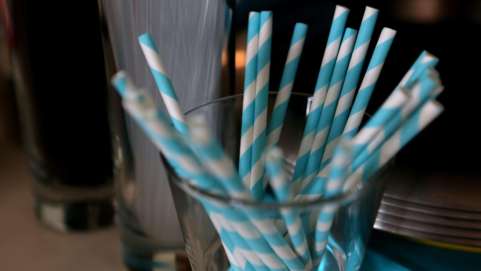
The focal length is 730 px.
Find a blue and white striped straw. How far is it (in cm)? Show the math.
Position in the image: (190, 168)
Edges: (115, 76), (273, 268)
Span in pixels = sqrt((273 - 115)**2 + (268 - 76)**2) = 249 px
Real span ~ 9.4 cm
Distance from the camera = focal length * real span / span in pixels = 730 * 9.4 / 249 = 27.6 cm
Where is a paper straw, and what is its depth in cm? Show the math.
Position in the image: (319, 93)
Edges: (294, 192), (343, 7)
Span in pixels = sqrt((343 - 294)**2 + (192 - 7)**2) = 191 px
Real span ~ 9.5 cm
Distance from the camera = focal length * real span / span in pixels = 730 * 9.5 / 191 = 36.3 cm
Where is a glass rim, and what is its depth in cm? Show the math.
Position in the image: (270, 205)
Edges: (166, 168), (372, 186)
Span in pixels = sqrt((372 - 166)**2 + (186 - 168)**2) = 207 px
Real span ~ 8.4 cm
Distance from the camera = focal length * real span / span in pixels = 730 * 8.4 / 207 = 29.6 cm
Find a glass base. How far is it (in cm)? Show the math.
Position in the image: (75, 214)
Edges: (35, 212), (113, 214)
Span in pixels = sqrt((113 - 35)**2 + (214 - 212)**2) = 78 px
Real span ~ 5.3 cm
Distance from the camera = focal length * real span / span in pixels = 730 * 5.3 / 78 = 49.6 cm
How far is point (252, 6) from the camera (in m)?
0.52
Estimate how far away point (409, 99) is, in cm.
28.6
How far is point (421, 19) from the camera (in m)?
0.48
